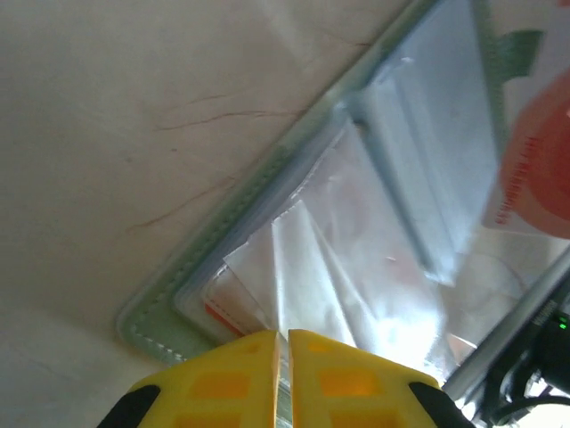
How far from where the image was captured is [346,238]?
118 millimetres

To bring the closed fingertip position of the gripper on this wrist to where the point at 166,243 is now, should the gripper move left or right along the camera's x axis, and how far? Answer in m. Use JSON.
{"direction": "left", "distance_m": 0.026}

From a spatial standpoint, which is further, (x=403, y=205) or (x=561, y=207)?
(x=403, y=205)

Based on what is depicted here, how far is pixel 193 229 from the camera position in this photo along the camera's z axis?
82 mm

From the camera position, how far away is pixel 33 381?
6.8 centimetres

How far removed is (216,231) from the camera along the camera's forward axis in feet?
0.282

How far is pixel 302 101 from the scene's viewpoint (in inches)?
3.64

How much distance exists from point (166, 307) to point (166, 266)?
0.034 ft

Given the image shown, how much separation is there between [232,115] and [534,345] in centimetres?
35.0

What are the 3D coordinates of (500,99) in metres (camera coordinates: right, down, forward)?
(0.104, -0.054, 0.163)

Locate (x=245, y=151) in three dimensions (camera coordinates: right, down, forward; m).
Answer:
(-0.008, -0.016, 0.086)

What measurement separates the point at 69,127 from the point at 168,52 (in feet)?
0.078

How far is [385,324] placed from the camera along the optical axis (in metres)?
0.152

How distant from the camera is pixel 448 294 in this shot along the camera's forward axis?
0.188 m

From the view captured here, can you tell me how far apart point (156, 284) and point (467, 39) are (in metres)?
0.142

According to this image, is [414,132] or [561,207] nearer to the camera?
[561,207]

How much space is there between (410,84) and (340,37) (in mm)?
37

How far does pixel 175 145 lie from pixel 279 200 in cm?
3.2

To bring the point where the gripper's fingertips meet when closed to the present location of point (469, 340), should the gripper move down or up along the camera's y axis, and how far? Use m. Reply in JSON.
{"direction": "down", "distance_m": 0.047}

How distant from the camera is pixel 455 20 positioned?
4.96 inches

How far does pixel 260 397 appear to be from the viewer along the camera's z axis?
2.36 inches

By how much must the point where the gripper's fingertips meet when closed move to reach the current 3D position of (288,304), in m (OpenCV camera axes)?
(0.002, -0.008, 0.014)

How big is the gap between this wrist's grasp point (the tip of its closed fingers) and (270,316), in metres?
0.012

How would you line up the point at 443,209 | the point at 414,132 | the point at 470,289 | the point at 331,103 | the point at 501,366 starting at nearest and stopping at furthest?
the point at 331,103, the point at 414,132, the point at 443,209, the point at 470,289, the point at 501,366

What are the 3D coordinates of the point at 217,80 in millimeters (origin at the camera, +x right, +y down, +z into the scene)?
(-14, -30, 77)

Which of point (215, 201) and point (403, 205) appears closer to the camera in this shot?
point (215, 201)

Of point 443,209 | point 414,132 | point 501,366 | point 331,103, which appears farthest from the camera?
point 501,366
